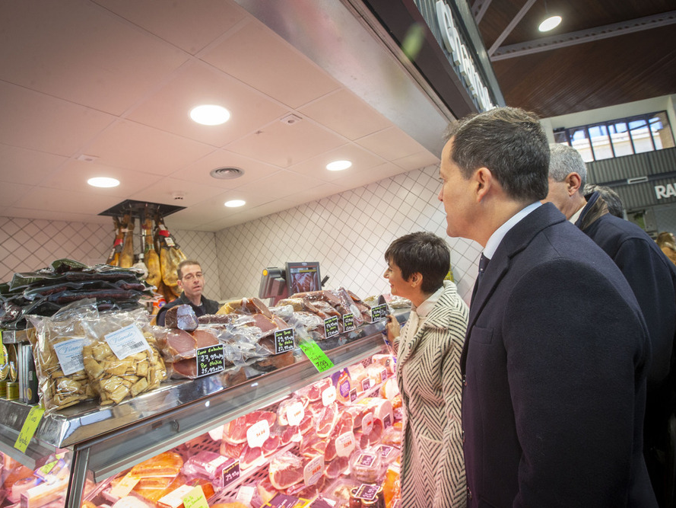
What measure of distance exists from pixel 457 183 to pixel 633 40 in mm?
7073

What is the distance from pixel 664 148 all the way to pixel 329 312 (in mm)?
12908

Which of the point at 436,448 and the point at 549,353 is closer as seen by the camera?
the point at 549,353

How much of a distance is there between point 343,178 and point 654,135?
12.2 m

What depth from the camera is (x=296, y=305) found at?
71.7 inches

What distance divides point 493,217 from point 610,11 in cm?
607

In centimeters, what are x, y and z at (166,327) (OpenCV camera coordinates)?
(-58, 25, 124)

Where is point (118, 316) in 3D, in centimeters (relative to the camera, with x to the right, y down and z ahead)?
(-64, 18, 106)

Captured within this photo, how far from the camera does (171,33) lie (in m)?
1.84

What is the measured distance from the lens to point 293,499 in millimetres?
1591

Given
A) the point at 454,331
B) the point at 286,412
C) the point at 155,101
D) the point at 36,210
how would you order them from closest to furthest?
the point at 454,331 < the point at 286,412 < the point at 155,101 < the point at 36,210

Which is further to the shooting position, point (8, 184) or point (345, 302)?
point (8, 184)

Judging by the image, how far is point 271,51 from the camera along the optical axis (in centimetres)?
207

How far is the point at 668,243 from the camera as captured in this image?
491cm

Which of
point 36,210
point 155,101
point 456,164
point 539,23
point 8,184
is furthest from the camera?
point 539,23

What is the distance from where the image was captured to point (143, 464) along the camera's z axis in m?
1.36

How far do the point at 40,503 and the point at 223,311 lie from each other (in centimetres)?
86

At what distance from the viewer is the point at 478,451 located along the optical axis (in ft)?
2.91

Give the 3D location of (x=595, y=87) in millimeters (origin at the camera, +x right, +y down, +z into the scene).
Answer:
(5186, -3356, 7574)

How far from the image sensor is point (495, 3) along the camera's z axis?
478cm

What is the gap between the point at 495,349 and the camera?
0.80 meters

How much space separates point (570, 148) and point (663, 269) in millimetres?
755

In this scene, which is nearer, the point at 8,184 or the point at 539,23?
the point at 8,184
